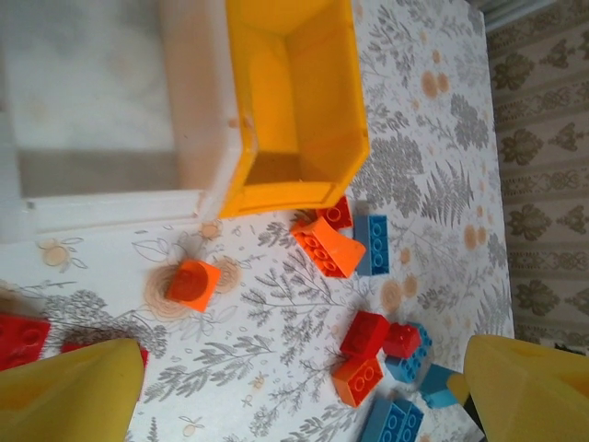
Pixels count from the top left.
lateral correction for the orange wedge: 2.5 centimeters to the right
gap fingertips the blue brick: 29.0 centimeters
end effector approach offset of the orange wedge: 21.0 centimeters
